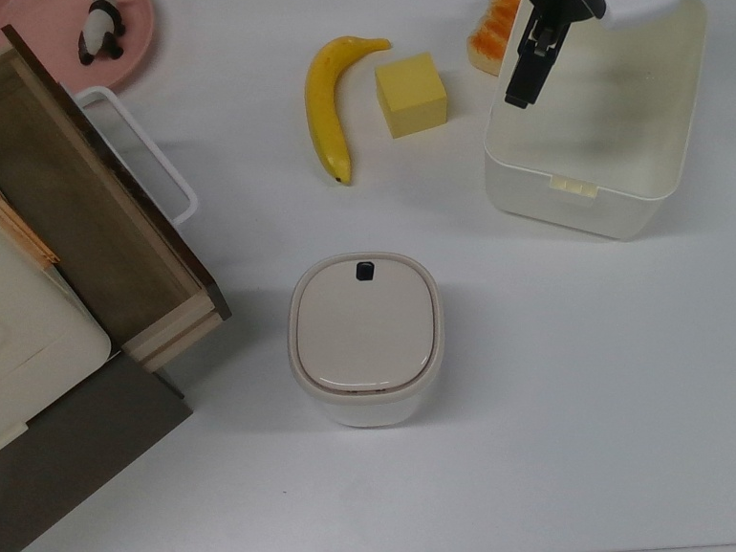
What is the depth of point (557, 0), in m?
0.678
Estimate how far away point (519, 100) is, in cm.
77.6
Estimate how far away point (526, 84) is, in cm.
74.0
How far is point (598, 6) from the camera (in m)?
0.621
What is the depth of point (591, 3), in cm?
62.9
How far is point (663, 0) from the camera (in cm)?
62.2
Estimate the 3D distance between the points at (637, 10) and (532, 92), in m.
0.140
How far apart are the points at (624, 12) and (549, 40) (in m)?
0.116
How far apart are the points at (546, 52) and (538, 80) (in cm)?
2.9
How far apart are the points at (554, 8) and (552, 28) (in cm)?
2.4
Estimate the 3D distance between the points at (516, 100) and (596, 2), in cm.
17.4
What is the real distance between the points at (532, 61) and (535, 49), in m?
0.011
